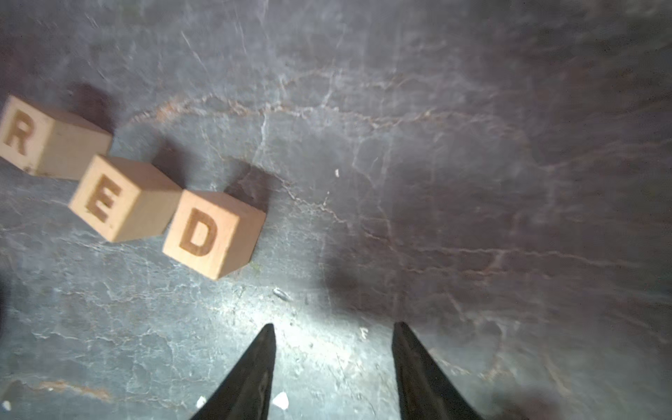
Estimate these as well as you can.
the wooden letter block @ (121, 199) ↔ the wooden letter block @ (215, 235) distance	2.0in
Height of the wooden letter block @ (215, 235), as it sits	1.1in
